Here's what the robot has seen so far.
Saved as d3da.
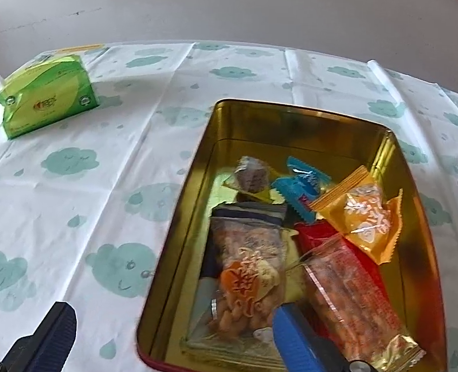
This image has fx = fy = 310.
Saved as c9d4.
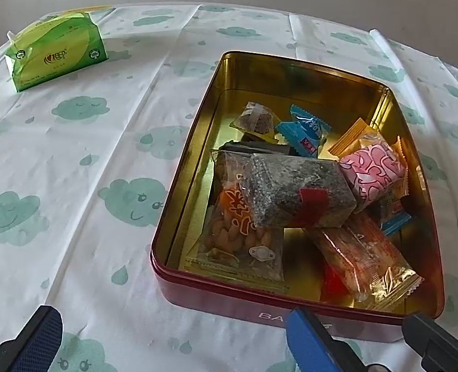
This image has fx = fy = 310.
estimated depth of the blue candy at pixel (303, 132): 9.9in
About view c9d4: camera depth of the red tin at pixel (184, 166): 7.5in
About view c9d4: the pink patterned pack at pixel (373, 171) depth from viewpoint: 7.2in
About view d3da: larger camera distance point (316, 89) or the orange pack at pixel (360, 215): point (316, 89)
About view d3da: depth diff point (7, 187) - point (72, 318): 6.7in
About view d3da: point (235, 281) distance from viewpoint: 6.4in
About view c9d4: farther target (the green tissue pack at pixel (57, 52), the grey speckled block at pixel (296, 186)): the green tissue pack
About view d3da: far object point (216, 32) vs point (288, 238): point (216, 32)
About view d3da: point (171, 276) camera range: 7.2in
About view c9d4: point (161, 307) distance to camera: 7.0in
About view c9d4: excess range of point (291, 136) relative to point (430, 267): 3.4in
